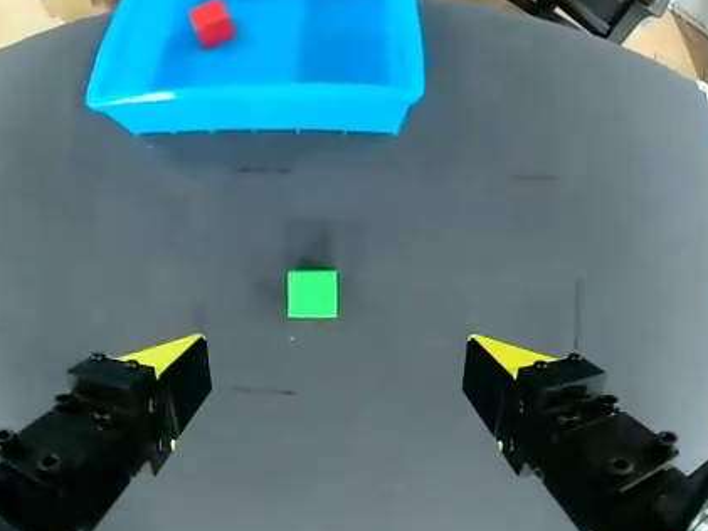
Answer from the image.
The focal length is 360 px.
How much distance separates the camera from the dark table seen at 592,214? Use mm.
260 mm

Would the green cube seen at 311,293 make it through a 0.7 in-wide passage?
no

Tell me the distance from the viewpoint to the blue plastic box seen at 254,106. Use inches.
8.3 in

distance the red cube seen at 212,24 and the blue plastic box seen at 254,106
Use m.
0.102 m

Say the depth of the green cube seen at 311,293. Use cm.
21.1 cm

